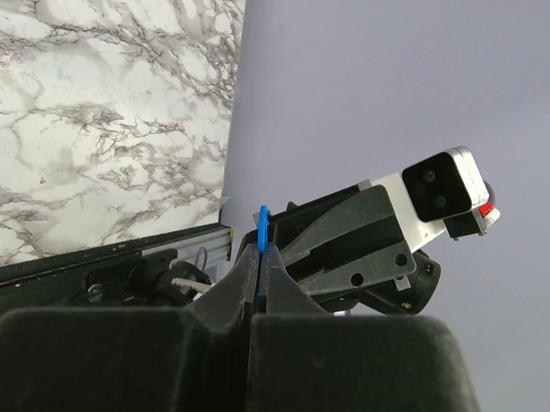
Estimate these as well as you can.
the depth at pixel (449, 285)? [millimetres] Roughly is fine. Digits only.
660
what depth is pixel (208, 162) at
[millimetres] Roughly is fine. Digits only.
749
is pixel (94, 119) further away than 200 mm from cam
Yes.
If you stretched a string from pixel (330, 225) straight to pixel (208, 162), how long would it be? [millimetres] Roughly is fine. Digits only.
586
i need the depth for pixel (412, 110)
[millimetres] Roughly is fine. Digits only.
658
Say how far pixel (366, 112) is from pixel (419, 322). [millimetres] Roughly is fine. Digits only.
718
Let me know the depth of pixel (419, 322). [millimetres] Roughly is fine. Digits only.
34
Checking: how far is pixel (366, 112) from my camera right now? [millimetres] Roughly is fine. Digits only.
697
